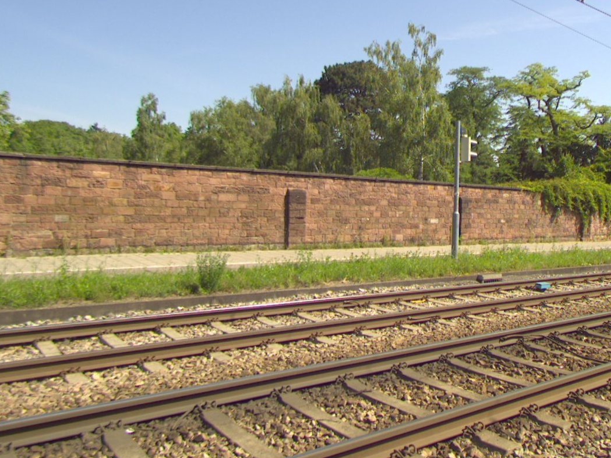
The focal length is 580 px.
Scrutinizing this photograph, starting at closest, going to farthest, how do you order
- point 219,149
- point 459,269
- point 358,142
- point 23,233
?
point 459,269 → point 23,233 → point 358,142 → point 219,149

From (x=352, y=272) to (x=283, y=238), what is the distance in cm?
584

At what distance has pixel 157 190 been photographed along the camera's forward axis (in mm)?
14264

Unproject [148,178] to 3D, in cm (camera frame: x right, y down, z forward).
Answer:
(-360, -114, 1417)

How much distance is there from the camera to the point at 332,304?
8.78 m

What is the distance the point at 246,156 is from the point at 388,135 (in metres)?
28.2

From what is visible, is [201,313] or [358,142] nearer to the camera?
[201,313]

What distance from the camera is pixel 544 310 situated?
8.53 m

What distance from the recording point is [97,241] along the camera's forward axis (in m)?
13.6

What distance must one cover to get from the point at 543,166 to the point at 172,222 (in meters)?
39.9

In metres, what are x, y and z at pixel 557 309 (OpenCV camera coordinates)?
(3.94, 1.22, 8.62)

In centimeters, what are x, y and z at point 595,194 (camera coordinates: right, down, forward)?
(1261, -142, 2372)

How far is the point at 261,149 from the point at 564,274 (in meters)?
53.6

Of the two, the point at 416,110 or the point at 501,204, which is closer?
the point at 501,204

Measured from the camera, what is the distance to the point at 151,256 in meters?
13.3

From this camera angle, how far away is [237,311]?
8034 mm

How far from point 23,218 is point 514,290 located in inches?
397

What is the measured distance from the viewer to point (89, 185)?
1350 cm

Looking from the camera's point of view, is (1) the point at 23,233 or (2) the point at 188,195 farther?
(2) the point at 188,195

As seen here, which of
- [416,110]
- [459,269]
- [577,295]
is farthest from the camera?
[416,110]

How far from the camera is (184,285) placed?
885 cm

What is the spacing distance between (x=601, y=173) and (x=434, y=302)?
22462mm

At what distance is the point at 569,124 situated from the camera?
4564 centimetres
